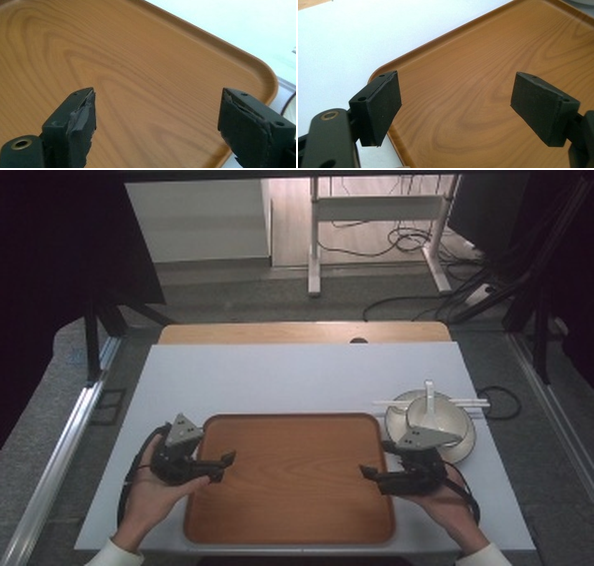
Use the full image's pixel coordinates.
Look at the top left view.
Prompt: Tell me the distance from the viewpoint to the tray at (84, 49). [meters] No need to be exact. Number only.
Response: 0.24

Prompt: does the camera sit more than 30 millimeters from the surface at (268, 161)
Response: yes

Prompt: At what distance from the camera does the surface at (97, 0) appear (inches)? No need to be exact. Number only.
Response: 12

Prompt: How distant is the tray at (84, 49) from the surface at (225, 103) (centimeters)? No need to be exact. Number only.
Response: 19

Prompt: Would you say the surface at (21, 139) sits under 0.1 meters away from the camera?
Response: yes

